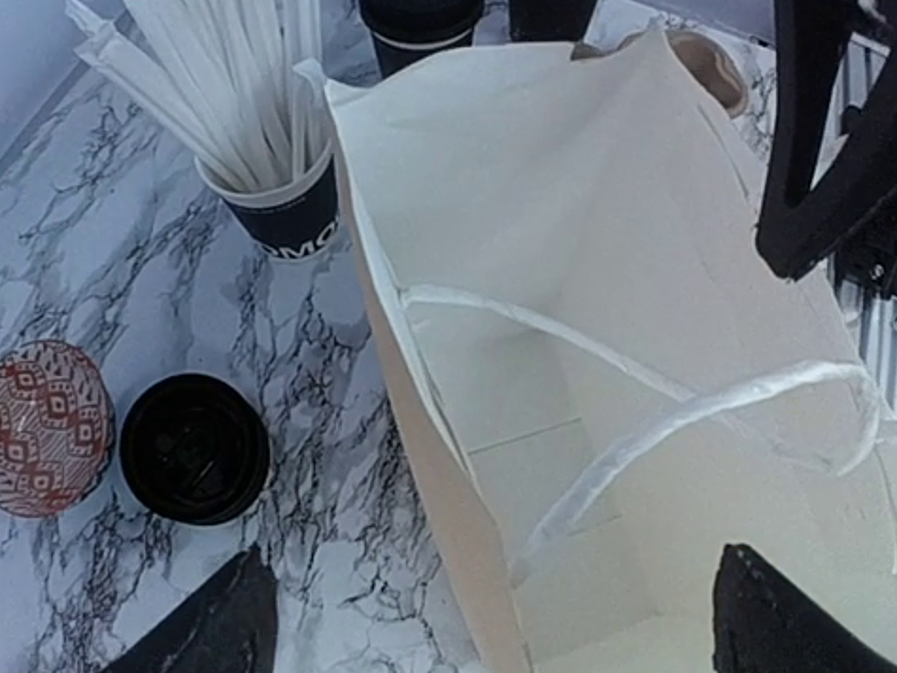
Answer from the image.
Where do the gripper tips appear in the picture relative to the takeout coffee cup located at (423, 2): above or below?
The gripper tips appear below the takeout coffee cup located at (423, 2) in the picture.
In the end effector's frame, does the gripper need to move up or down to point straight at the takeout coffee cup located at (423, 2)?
Move the gripper up.
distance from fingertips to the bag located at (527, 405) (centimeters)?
I estimate 31.6 centimeters.
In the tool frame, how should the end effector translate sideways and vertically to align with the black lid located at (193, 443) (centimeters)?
It's 18.2 centimeters to the left and 16.3 centimeters down in the gripper's frame.
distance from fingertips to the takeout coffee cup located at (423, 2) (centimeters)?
I estimate 39.0 centimeters.
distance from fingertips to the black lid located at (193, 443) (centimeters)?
I estimate 32.1 centimeters.
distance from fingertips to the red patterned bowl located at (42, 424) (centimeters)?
I estimate 41.8 centimeters.
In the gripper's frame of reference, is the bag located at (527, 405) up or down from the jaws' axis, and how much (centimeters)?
In gripper coordinates, the vertical correction needed to align with the bag located at (527, 405) is 16.9 centimeters down.
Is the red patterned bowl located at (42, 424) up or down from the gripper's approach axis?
It's down.
